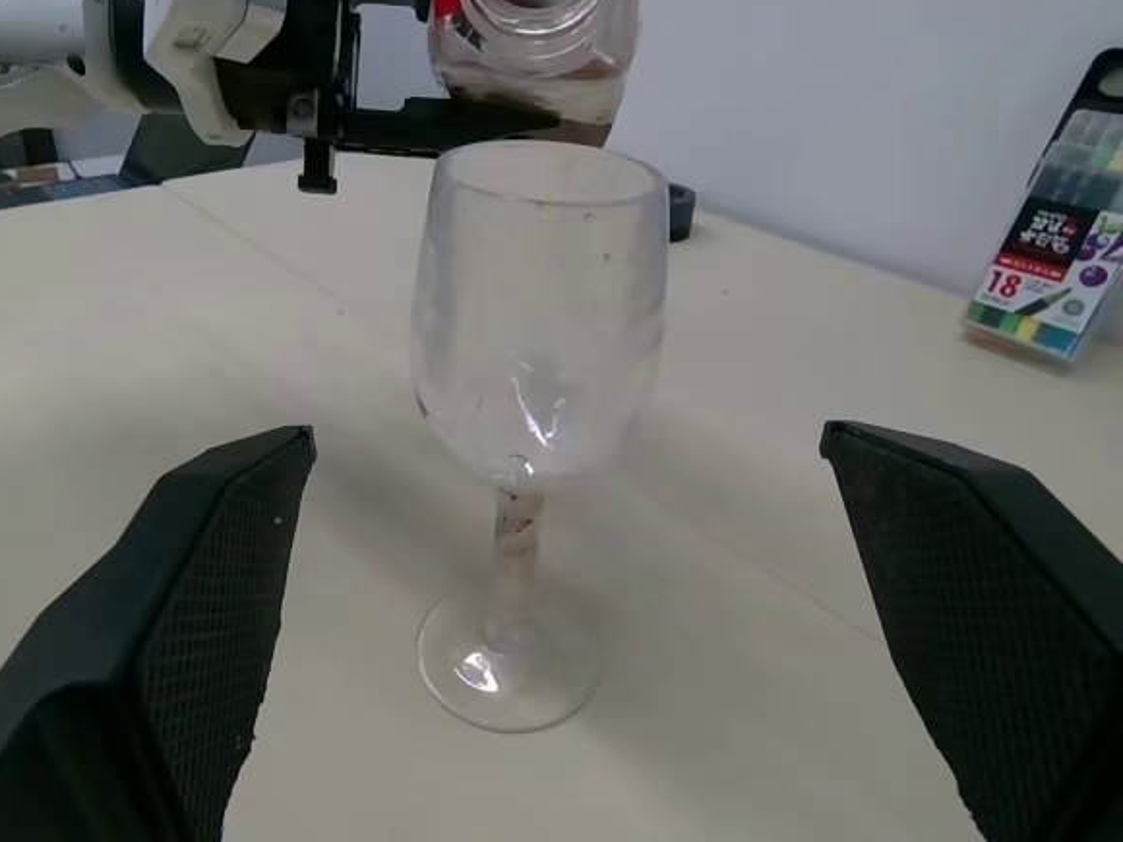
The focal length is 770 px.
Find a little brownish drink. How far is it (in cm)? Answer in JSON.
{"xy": [562, 84], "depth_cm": 23.1}
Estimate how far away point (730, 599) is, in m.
0.31
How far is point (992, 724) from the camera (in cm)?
6.9
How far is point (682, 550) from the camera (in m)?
0.33
